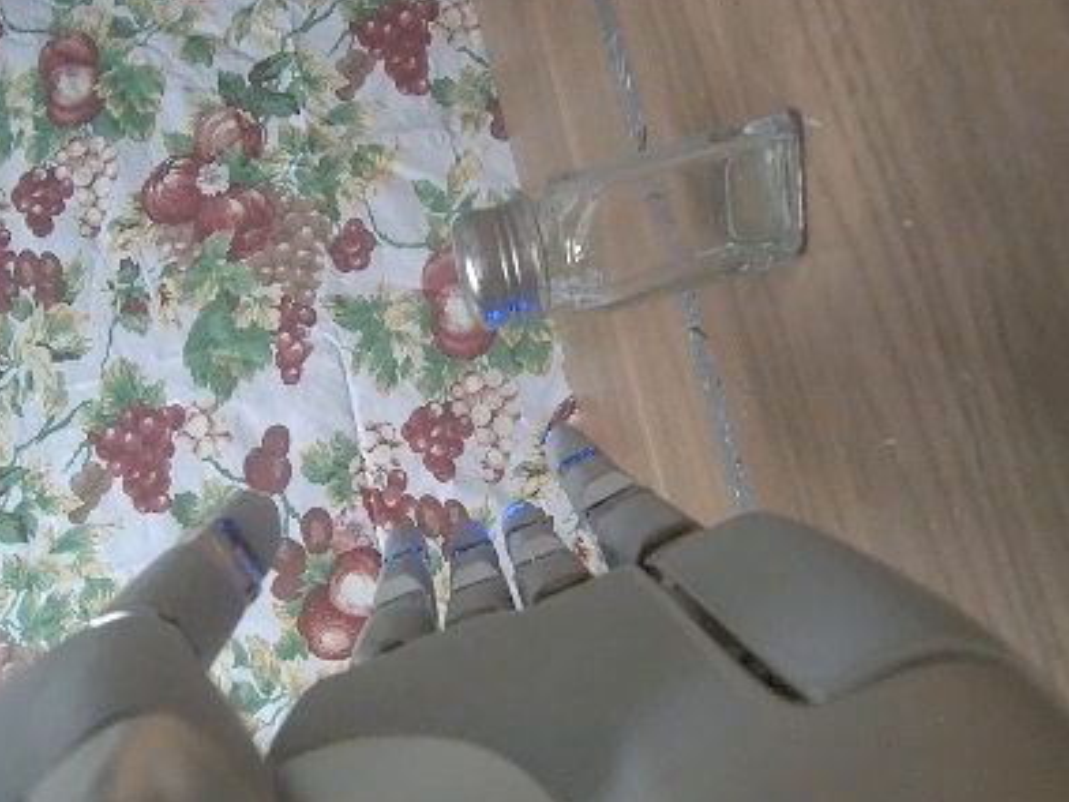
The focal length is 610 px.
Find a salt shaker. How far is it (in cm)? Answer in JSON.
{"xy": [672, 219], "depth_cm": 17.2}
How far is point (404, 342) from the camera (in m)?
0.537
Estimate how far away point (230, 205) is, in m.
0.558
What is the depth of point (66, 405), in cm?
53.5
